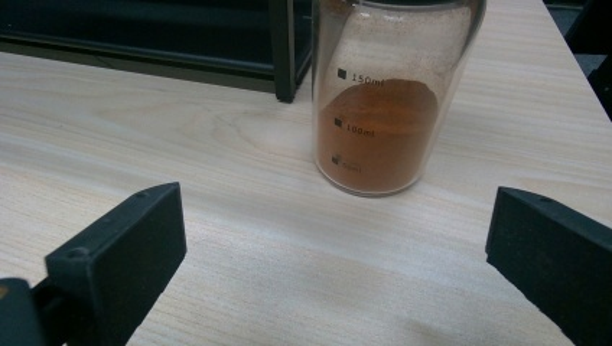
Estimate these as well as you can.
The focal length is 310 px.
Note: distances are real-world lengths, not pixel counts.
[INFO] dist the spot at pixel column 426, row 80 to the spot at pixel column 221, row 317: 15.3 cm
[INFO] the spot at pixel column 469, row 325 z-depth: 15.2 cm
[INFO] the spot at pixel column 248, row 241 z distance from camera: 18.6 cm
